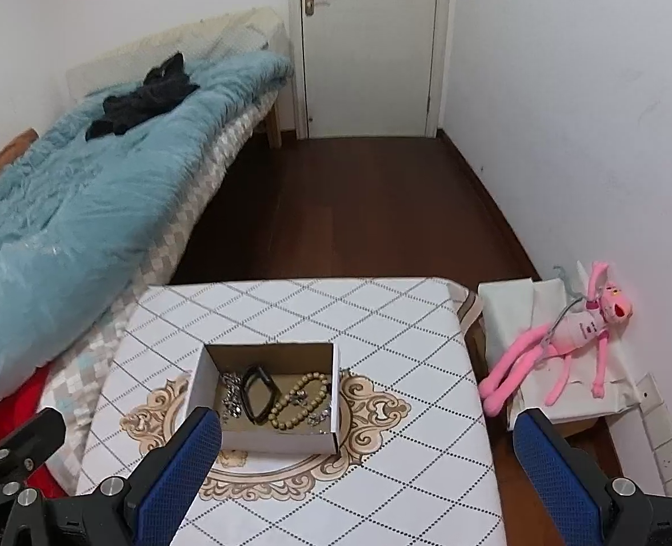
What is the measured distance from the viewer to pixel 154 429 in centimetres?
40.2

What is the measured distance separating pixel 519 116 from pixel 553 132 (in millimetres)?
247

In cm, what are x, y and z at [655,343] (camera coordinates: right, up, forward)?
(68.9, -13.2, 51.8)

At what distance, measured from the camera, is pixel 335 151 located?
203.7cm

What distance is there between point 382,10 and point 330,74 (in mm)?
517

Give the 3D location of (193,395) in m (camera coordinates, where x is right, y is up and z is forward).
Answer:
(-0.172, -0.140, 0.376)

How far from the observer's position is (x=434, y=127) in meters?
2.15

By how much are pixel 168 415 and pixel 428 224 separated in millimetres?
1273

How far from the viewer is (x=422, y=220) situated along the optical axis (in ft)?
4.85

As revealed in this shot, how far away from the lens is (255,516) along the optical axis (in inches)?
12.65

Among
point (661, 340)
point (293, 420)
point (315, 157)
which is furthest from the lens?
point (315, 157)

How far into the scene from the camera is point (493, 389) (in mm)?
692

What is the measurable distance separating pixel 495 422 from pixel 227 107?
1.35 m

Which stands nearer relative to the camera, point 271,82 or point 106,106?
point 106,106

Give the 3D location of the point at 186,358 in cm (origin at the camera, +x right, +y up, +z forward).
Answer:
(-22.8, -12.4, 48.7)

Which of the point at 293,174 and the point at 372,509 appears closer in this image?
the point at 372,509

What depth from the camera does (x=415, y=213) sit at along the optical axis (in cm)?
151.8

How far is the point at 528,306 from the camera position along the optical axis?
816 millimetres

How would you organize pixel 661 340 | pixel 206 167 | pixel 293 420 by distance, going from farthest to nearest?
pixel 206 167 → pixel 661 340 → pixel 293 420

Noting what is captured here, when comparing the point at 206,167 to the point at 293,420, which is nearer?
the point at 293,420

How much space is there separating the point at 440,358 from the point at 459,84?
5.901 feet

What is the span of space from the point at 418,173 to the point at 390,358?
1.52 m

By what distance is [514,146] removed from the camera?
1188 millimetres
